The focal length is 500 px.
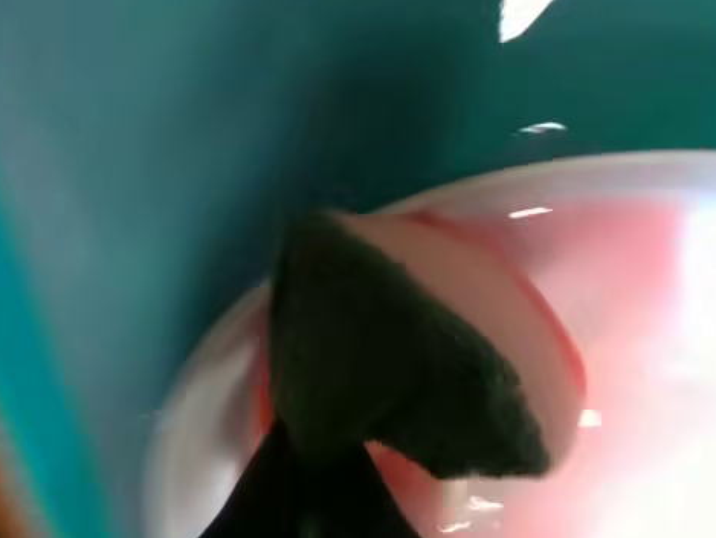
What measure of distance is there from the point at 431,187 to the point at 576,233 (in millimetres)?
29

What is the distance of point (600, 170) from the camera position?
0.094 m

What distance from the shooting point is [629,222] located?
0.097 m

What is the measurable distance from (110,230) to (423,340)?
3.18 inches

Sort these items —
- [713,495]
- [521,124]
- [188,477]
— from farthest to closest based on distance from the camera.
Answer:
[188,477] → [713,495] → [521,124]

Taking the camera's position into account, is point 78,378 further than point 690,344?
Yes

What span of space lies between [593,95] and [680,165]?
2.0 cm

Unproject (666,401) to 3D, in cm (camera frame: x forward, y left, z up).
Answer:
(10.9, -6.4, -2.8)

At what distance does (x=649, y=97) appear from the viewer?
9.3 centimetres

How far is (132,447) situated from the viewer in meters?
0.137

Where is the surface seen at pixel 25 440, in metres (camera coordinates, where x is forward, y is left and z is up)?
(0.142, 0.103, -0.053)

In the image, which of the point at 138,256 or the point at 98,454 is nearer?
the point at 138,256

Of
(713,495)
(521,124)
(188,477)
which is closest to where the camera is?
(521,124)

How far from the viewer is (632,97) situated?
93 mm

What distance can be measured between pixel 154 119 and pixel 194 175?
0.014 m

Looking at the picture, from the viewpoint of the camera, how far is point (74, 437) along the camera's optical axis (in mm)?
139

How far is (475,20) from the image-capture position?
93 millimetres

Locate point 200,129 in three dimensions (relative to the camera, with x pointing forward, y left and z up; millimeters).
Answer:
(104, 34, 30)

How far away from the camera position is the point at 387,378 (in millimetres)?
75

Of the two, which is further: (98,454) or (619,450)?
(98,454)

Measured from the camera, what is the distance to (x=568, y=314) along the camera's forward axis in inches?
4.12

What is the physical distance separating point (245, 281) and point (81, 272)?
0.141 ft
